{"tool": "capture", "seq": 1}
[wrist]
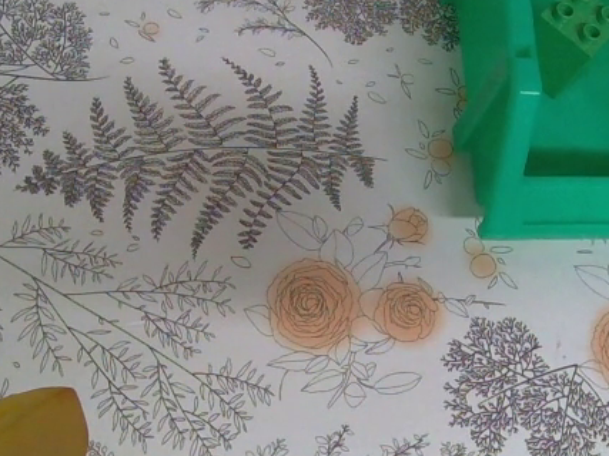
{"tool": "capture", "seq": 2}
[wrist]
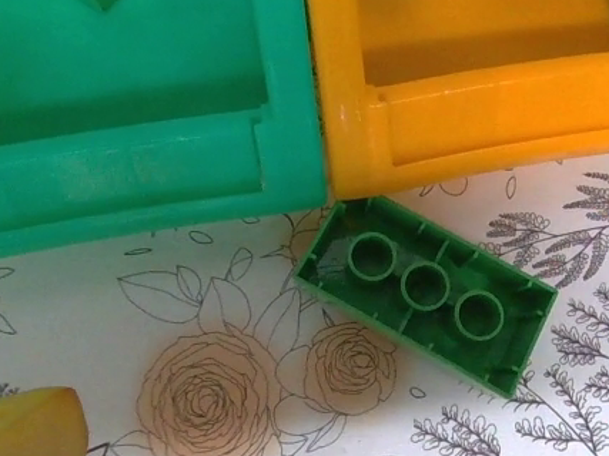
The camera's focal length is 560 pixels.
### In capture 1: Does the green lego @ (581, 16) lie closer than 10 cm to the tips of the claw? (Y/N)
N

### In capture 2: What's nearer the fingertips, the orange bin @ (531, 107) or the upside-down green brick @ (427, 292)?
the upside-down green brick

